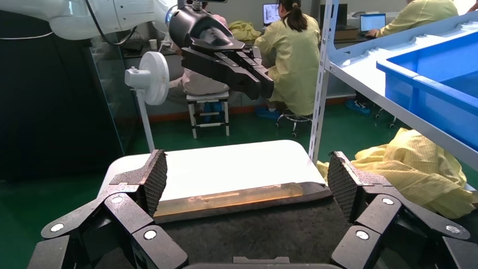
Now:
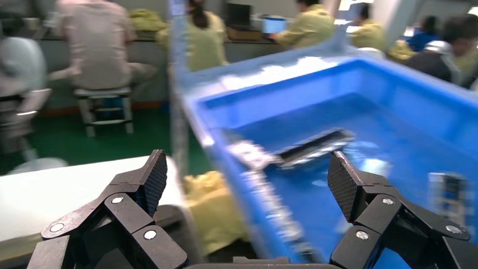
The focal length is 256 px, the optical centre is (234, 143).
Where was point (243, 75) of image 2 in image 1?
[394, 49]
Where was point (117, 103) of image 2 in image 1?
[217, 108]
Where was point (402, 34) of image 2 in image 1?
out of view
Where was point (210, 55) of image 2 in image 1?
[308, 56]
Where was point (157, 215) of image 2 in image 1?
[304, 189]
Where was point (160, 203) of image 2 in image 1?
[301, 181]
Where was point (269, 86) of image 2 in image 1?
[461, 40]
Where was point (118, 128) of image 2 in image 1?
[216, 131]
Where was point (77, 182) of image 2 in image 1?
[221, 159]
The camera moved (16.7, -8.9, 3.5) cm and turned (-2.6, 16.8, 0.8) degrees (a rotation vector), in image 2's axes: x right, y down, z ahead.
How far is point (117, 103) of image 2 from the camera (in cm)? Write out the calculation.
Same point in image 1: (217, 108)
Lens distortion: small
Corrected for the turn = (217, 108) rotated by (2.6, -16.8, -0.8) degrees = (137, 94)
Shift in x = 137 − 117 = 20 px
Pixels from centre = 137 − 234 = -97 px
Depth = (focal length × move right − pixels from centre × move ahead) / shift = (256 × 16.7 − (-97) × 3.5) / 20 = (4275.2 − (-339.5)) / 20 = 4614.7 / 20 = 230.7 cm
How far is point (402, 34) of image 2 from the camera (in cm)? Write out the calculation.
Same point in image 1: out of view, so can't triangulate
Depth ≈ 287.9 cm
